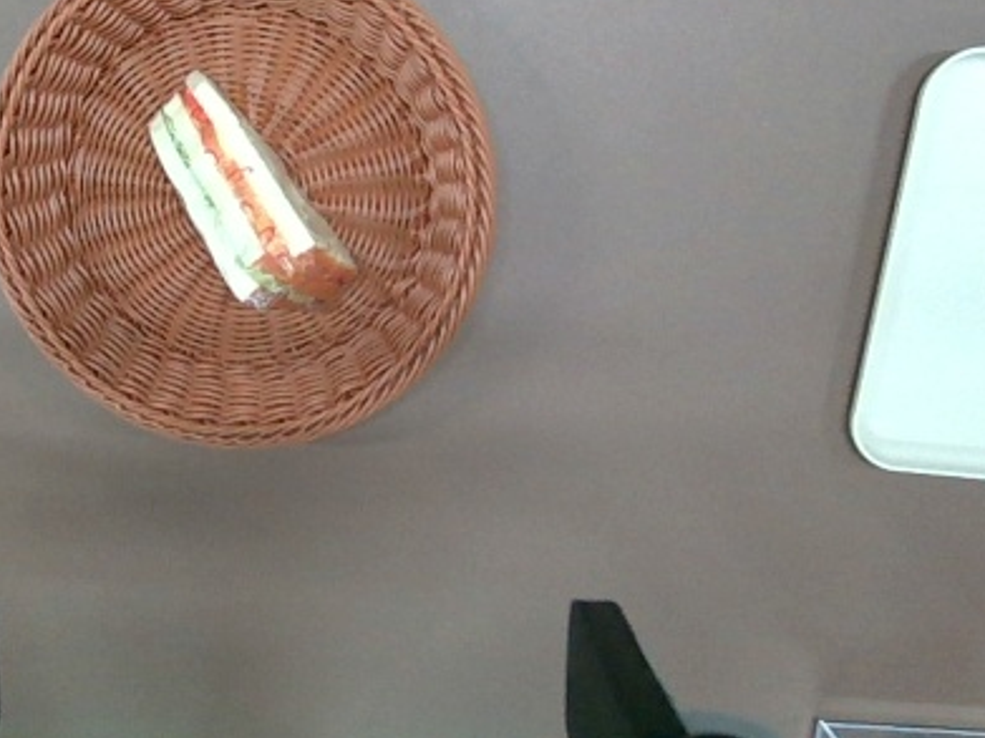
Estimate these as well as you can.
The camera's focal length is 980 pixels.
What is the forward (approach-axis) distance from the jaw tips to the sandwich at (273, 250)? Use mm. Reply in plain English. For the fingertips to be even with the sandwich at (273, 250), the arm must advance 334 mm.
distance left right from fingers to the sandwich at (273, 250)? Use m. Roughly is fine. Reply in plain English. Centering the tool tip on the sandwich at (273, 250) calls for a sideways translation of 0.03 m to the left.
